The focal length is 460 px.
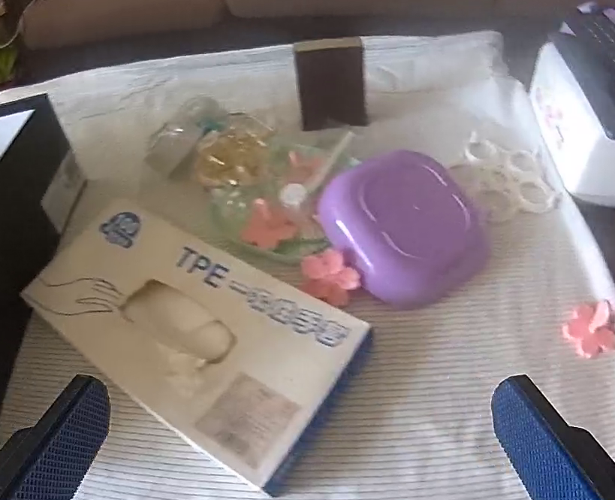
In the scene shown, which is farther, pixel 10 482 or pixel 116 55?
pixel 116 55

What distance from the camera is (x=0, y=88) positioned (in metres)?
1.208

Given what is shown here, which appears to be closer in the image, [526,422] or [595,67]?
[526,422]

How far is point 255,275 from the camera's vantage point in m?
0.338

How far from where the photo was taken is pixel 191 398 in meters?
0.282

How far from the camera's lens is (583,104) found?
0.336 metres

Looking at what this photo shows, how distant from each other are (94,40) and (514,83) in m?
1.018

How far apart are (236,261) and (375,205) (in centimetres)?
11.3

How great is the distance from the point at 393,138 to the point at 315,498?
35.1cm

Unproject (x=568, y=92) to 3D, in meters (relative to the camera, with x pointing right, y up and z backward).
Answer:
(0.242, 0.144, -0.361)

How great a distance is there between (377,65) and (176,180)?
29.0 centimetres

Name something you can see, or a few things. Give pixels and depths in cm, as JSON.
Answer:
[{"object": "purple lid", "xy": [403, 231], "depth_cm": 33.3}, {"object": "white box", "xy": [598, 162], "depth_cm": 33.6}, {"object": "pink flower", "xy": [330, 271], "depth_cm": 33.8}, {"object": "brown block", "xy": [330, 84], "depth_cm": 44.5}, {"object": "glove box", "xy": [200, 334], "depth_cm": 32.6}]

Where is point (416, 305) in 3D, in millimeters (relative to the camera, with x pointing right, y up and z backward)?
(80, -41, -331)

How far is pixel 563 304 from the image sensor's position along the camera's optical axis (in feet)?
1.058

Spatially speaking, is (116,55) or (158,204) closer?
(158,204)

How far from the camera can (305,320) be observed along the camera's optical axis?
1.026 ft

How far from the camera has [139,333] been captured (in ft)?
1.045

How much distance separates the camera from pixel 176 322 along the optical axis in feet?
1.109
